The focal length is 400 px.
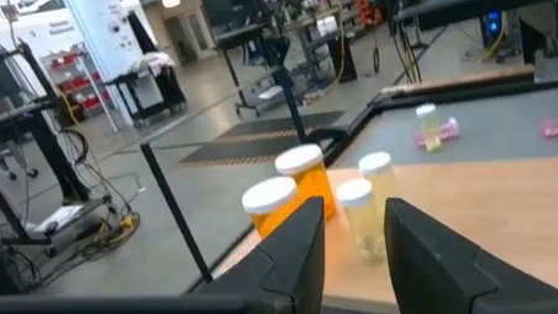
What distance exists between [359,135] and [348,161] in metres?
0.09

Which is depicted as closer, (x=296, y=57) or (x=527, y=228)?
(x=527, y=228)

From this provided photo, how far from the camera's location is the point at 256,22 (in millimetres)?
2781

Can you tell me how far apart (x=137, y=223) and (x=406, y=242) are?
3.21 metres

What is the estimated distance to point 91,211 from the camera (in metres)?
3.48

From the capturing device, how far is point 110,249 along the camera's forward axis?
2842mm

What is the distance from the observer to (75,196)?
359.7 centimetres

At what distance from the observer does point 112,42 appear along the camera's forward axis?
394.9cm

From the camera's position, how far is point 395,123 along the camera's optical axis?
69.2cm

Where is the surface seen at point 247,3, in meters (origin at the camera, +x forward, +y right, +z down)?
(2.739, -0.214, -1.063)

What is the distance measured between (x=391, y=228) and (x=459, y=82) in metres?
0.69

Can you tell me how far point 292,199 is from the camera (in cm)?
34.6

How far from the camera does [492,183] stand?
14.61 inches

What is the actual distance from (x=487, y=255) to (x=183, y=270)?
2364 mm

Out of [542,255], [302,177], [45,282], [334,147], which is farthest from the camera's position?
[45,282]

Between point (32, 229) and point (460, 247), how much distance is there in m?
3.93

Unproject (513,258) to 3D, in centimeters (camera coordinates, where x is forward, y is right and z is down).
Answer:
(28.4, 17.7, 7.6)

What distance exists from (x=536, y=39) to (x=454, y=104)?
0.98 metres

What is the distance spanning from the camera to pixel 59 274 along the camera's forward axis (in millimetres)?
2832

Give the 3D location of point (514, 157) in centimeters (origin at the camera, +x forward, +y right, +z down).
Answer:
(47.2, 29.7, 0.1)

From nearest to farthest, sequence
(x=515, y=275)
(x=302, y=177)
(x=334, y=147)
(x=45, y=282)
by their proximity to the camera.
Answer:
1. (x=515, y=275)
2. (x=302, y=177)
3. (x=334, y=147)
4. (x=45, y=282)

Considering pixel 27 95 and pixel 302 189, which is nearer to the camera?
pixel 302 189
